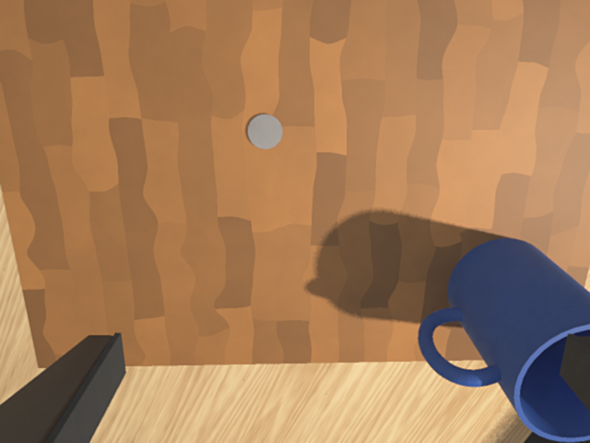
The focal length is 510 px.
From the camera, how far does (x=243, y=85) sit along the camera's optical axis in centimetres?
32.3

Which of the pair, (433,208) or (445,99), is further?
(433,208)

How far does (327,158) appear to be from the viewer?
0.34m

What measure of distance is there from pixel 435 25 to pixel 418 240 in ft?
0.47

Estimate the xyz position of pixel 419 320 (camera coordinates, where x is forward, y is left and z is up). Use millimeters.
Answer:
(390, -96, -76)

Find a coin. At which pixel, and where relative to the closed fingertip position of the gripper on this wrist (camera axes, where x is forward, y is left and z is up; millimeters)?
(265, 131), offset (221, 30, 87)

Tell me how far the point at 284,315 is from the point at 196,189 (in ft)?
0.38

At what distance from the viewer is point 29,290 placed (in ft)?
1.21

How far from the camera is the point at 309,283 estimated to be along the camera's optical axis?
0.38 meters

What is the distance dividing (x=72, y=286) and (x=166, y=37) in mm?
188

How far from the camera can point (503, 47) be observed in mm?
321

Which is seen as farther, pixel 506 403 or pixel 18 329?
pixel 506 403

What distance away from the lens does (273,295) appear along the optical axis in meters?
0.38

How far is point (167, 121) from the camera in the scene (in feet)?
1.08

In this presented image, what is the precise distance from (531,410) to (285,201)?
200 millimetres

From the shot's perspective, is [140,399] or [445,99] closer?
[445,99]

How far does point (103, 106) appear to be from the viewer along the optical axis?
32.5cm

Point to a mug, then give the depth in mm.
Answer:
(514, 329), 287 mm

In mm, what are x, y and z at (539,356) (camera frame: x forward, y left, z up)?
(353, -169, -94)
